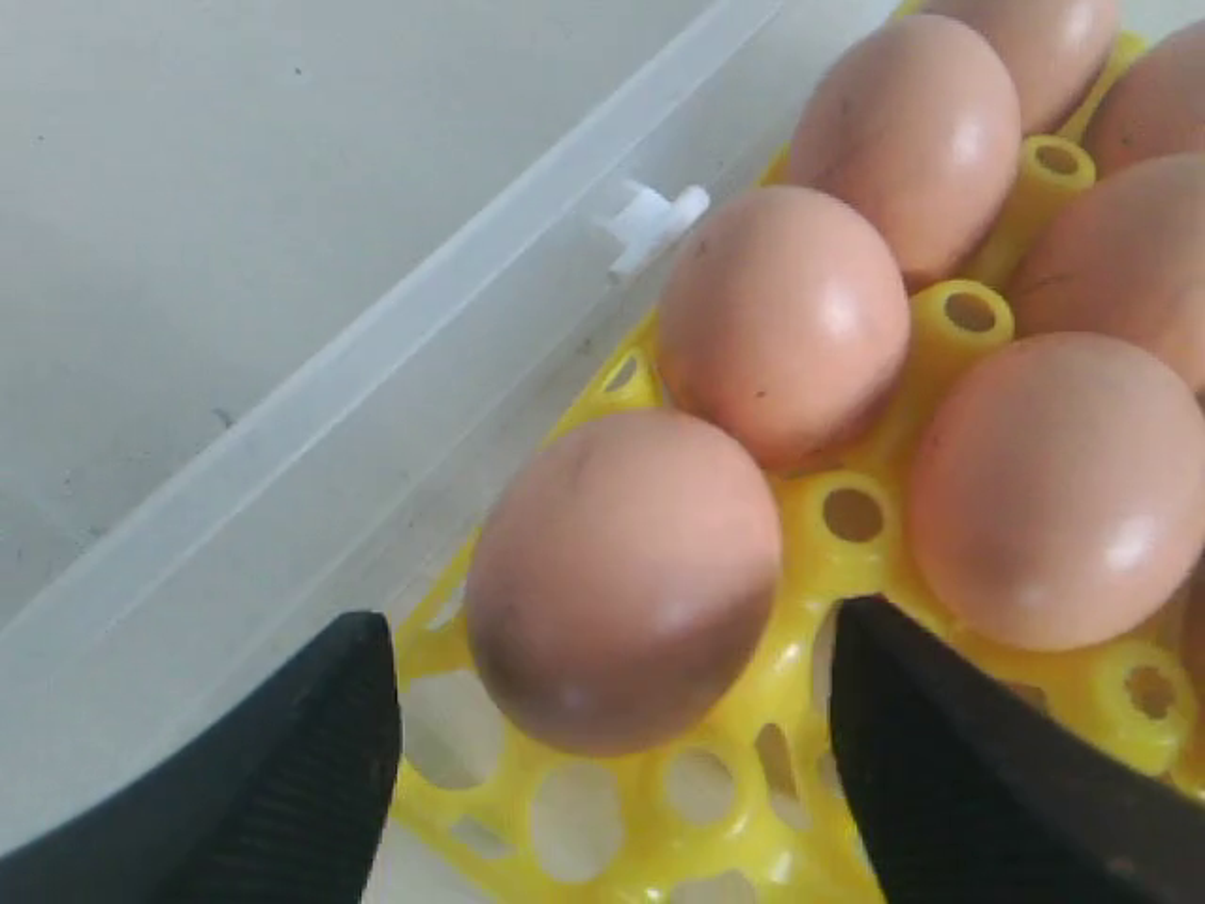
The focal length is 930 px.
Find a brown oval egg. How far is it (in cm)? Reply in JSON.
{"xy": [622, 582], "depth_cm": 11.9}
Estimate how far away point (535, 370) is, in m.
0.203
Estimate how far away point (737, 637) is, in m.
0.125
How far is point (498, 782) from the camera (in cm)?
15.4
